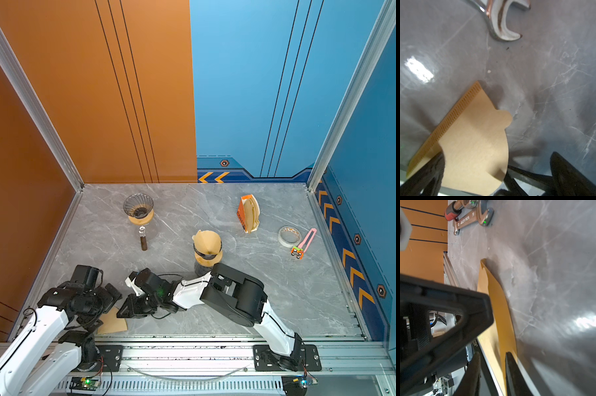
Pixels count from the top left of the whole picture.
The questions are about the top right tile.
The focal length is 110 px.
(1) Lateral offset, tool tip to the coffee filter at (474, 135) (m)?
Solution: Left 0.019 meters.
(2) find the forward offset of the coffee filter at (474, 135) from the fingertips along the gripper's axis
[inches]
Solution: 0.3 inches.
